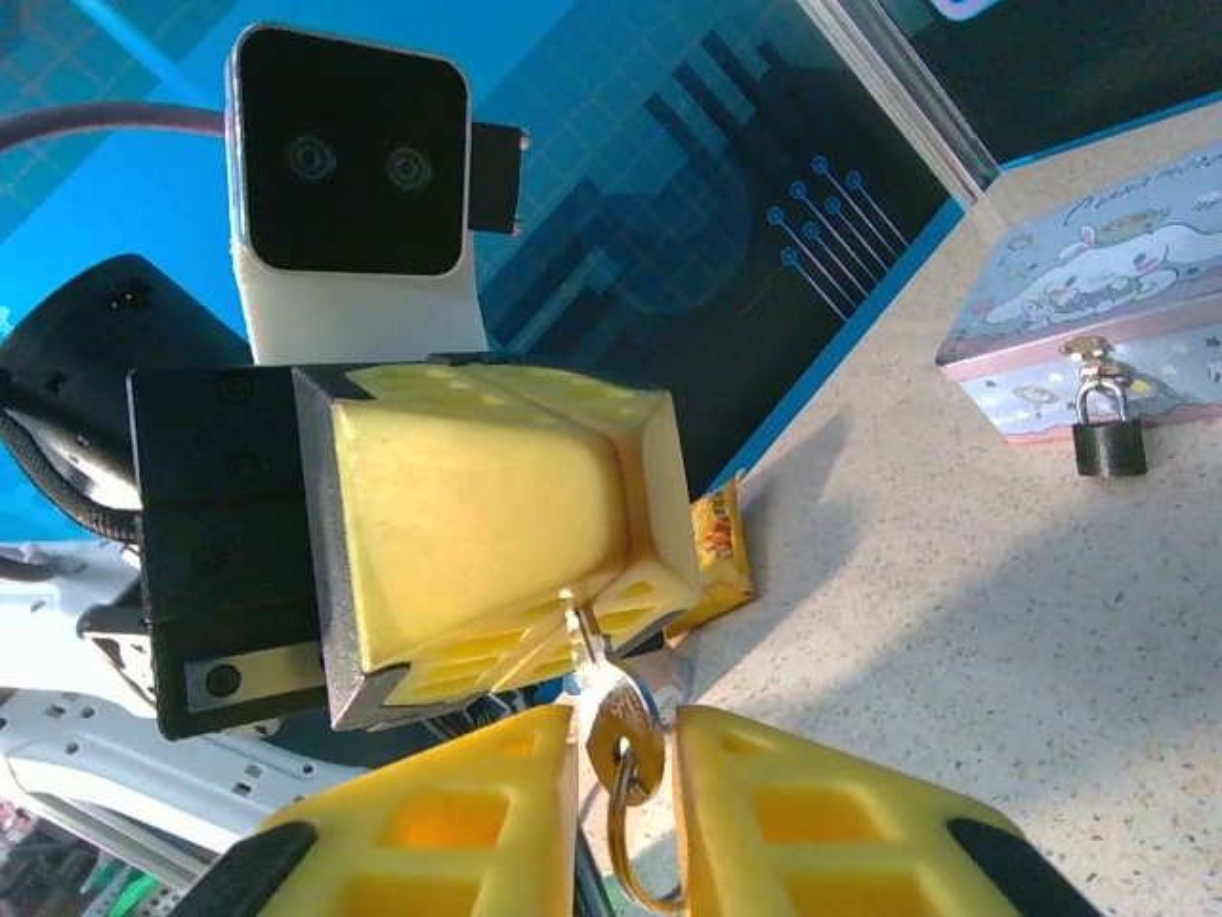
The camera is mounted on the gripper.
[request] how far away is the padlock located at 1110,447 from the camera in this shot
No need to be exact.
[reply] about 15 inches
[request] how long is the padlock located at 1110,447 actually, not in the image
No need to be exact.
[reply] about 2 inches
